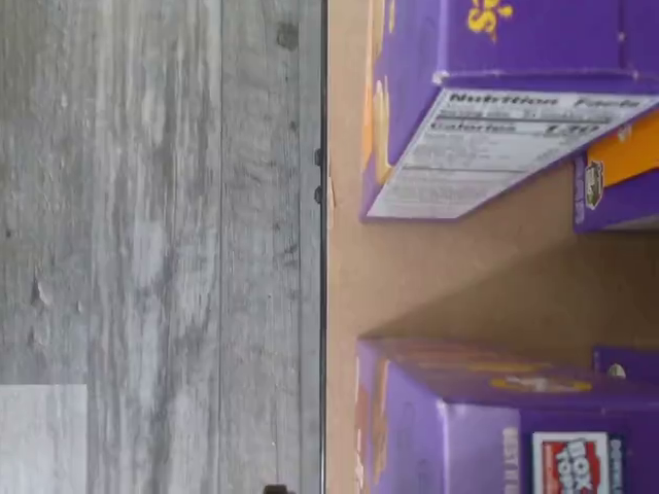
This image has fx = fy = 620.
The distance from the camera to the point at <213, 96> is three hundred seventy-seven millimetres.
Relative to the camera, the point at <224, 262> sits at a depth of three hundred seventy millimetres.
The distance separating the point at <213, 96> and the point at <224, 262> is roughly one hundred one millimetres.
